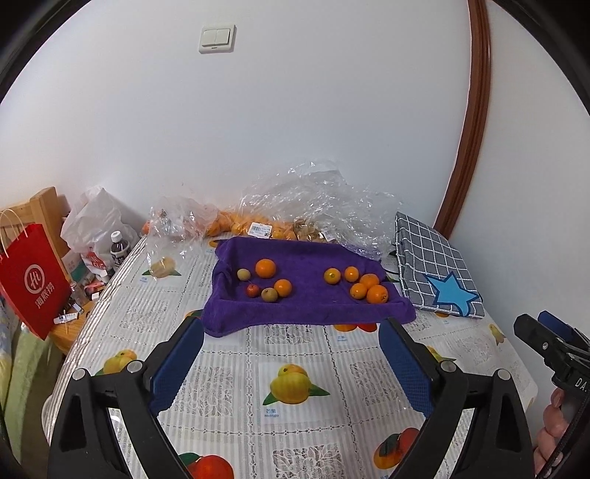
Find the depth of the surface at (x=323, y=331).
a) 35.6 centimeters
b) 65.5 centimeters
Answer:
a) 35.6 centimeters
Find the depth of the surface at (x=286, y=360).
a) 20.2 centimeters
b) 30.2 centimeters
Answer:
b) 30.2 centimeters
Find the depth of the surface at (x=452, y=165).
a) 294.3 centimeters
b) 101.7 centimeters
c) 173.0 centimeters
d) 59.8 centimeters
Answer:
d) 59.8 centimeters
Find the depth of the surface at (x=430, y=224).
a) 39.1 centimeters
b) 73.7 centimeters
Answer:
b) 73.7 centimeters
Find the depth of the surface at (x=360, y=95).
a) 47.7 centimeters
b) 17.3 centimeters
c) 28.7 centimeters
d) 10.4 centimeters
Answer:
a) 47.7 centimeters
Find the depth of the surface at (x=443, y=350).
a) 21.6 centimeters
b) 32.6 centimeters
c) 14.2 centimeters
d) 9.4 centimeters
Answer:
b) 32.6 centimeters
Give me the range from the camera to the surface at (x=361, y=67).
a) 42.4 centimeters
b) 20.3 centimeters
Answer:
a) 42.4 centimeters
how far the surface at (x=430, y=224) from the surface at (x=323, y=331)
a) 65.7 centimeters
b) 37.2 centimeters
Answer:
a) 65.7 centimeters
